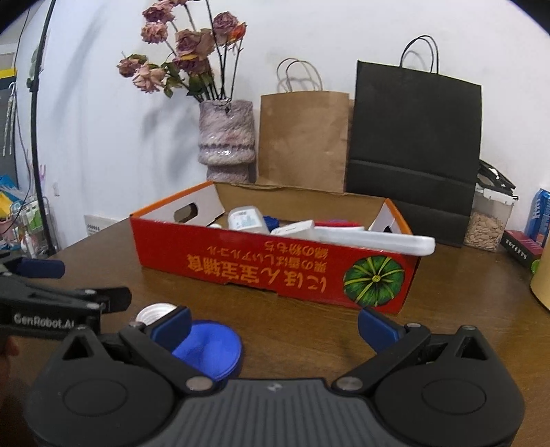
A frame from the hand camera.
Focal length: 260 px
(1) Camera-to-white cap at pixel [154, 310] range, in centimeters? Round it.
Solution: Close to 21 centimeters.
(2) Could you estimate how far the red cardboard box at pixel [275, 264] is from the camera, in centimeters? Round it.
Solution: Approximately 25 centimeters.
(3) What's the distance from my viewpoint to the blue round lid at pixel [209, 347], in centimeters? Round it.
Solution: I'd estimate 18 centimeters.
(4) Q: distance between the point at [276, 337] and the blue round lid at pixel [209, 347], in centimeters? Round it.
Solution: That's roughly 6 centimeters.
(5) Distance of the point at [441, 416] from camera < 2 centimeters? True or false?
Solution: False
